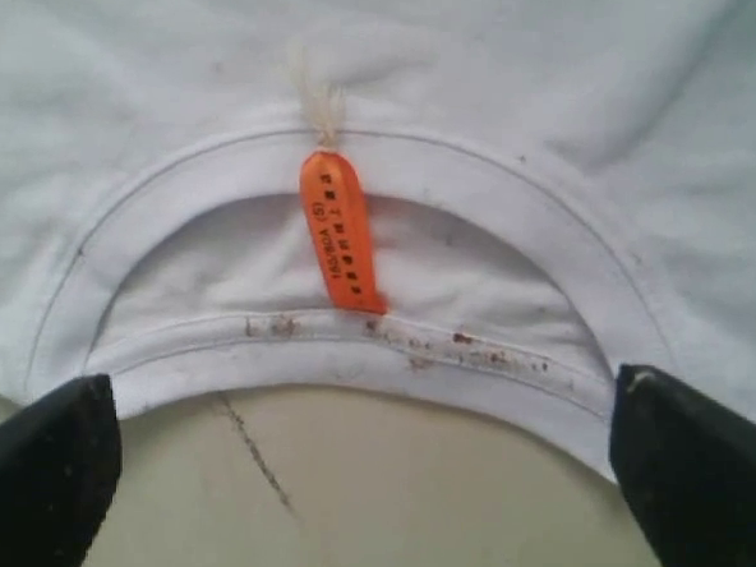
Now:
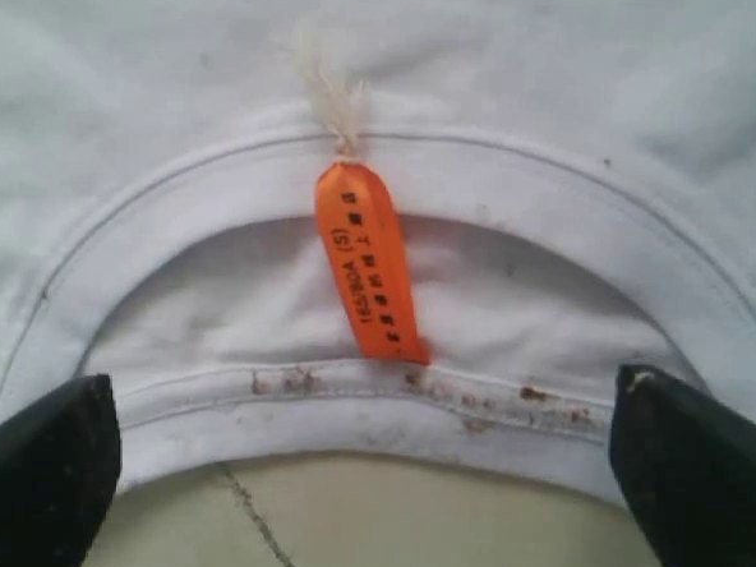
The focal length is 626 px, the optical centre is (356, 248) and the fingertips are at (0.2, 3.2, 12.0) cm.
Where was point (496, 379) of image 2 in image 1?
[434, 326]
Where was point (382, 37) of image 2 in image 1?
[356, 53]
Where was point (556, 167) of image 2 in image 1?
[484, 161]
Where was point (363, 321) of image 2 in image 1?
[333, 276]
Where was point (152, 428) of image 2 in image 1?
[164, 362]
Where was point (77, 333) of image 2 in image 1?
[106, 284]
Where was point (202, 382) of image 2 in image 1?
[205, 326]
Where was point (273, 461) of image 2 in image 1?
[261, 391]
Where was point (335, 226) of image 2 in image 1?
[314, 201]
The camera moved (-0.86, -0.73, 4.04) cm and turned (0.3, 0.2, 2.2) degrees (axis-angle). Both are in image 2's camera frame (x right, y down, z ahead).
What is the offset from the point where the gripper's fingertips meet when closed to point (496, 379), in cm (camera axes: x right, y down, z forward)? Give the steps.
Same point in image 1: (434, 326)
Lens distortion: small
Corrected for the turn = (434, 326) rotated by (-0.3, -0.2, -2.2) degrees = (435, 326)
Disparity in x = 435 - 496 = -61 px
Pixels from centre = 435 - 356 = 79 px
Depth = (focal length * move right - pixels from centre * move ahead) / disparity = (626 * (-0.86) - 79 * 4.04) / (-61) = (-538.36 - 319.16) / (-61) = -857.52 / (-61) = 14.1 cm
Right of the camera = (x - centre x) * depth / focal length = (496 - 356) * 14.1 / 626 = 3.2 cm
Down from the camera = (y - centre y) * depth / focal length = (379 - 248) * 14.1 / 626 = 3.0 cm
Offset = (right, down, depth) - fingertips = (3.2, 3.0, 14.1) - (0.2, 3.2, 12.0) = (3.0, -0.2, 2.1) cm
Between the fingers? no
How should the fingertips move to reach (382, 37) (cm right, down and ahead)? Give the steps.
Same point in image 1: (356, 53)
Lens distortion: small
Corrected for the turn = (356, 53) rotated by (-0.3, -0.2, -2.2) degrees = (346, 57)
Disparity in x = 346 - 382 = -36 px
Pixels from centre = 346 - 356 = -10 px
Depth = (focal length * move right - pixels from centre * move ahead) / disparity = (626 * (-0.86) - (-10) * 4.04) / (-36) = (-538.36 - (-40.4)) / (-36) = -497.96 / (-36) = 13.8 cm
Right of the camera = (x - centre x) * depth / focal length = (382 - 356) * 13.8 / 626 = 0.6 cm
Down from the camera = (y - centre y) * depth / focal length = (37 - 248) * 13.8 / 626 = -4.7 cm
Offset = (right, down, depth) - fingertips = (0.6, -4.7, 13.8) - (0.2, 3.2, 12.0) = (0.4, -7.9, 1.8) cm
Between the fingers? no
